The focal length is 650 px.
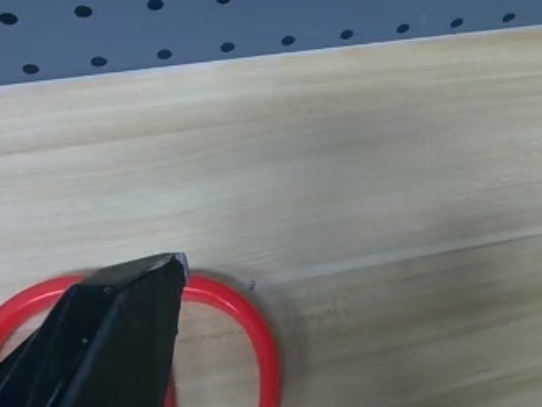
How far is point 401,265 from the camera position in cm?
21.6

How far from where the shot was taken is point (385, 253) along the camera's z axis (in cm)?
21.8

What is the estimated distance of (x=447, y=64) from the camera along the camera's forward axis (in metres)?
0.265

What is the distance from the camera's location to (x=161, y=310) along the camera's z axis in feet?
0.312

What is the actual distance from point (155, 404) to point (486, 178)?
177 millimetres

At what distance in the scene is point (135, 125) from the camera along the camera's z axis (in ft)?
0.814

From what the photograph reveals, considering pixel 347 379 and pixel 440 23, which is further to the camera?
pixel 440 23

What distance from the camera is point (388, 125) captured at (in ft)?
0.813

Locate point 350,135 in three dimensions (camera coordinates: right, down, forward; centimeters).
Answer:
(3.0, -2.6, 24.5)

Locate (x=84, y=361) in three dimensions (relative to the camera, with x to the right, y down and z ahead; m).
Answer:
(-0.019, 0.017, 0.071)

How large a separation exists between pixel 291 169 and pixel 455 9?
0.098 meters

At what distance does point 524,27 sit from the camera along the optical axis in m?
0.276

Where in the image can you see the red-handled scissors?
(255, 373)

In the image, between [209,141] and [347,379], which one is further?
[209,141]

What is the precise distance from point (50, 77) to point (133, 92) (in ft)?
0.104

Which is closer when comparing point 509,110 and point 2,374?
point 2,374

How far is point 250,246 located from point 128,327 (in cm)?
14.0

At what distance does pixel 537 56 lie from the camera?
0.268m
